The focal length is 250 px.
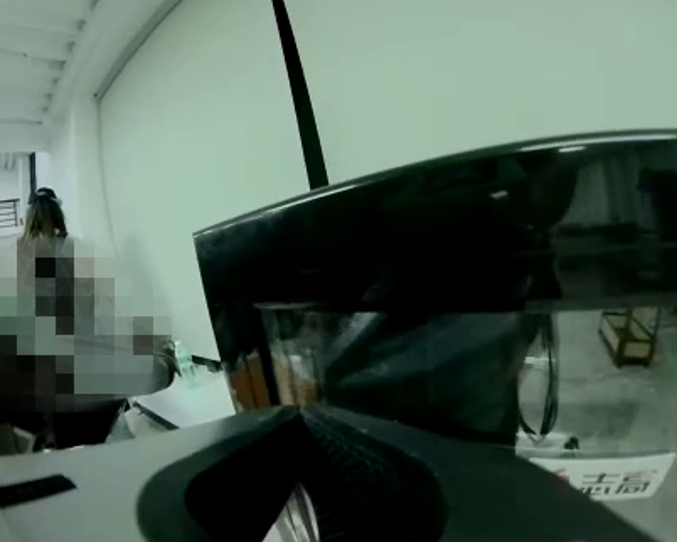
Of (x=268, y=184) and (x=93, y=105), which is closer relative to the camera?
(x=268, y=184)

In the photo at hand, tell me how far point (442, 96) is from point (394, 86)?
143mm

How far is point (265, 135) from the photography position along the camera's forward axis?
830 millimetres

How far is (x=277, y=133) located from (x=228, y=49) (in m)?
0.516

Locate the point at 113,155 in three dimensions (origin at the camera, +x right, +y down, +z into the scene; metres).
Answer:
(-1.536, -0.839, 1.281)

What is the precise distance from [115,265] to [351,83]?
6.373 feet

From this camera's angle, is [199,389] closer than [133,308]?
Yes

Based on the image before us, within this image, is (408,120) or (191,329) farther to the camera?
(191,329)

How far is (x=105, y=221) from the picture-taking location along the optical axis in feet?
4.621

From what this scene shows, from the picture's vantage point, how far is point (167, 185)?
1081 millimetres

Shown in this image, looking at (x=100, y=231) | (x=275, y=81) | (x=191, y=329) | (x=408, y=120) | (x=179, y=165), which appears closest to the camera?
(x=408, y=120)

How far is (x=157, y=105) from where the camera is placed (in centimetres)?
102.7

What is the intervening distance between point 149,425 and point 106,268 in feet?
3.872

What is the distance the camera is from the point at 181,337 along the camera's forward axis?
1.262 metres

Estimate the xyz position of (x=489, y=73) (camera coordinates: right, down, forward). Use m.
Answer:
(0.433, -0.544, 0.566)

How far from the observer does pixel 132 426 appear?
120.1cm

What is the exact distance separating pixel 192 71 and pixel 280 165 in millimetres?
748

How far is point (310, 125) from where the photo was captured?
80.0 cm

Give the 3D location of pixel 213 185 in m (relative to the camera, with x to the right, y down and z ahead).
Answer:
(-0.520, -0.366, 0.962)

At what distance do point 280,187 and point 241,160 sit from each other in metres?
0.217

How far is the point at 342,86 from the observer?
73.5cm

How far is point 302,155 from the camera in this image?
0.795 meters

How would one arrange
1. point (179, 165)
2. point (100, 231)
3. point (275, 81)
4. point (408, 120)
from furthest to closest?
point (100, 231), point (179, 165), point (275, 81), point (408, 120)
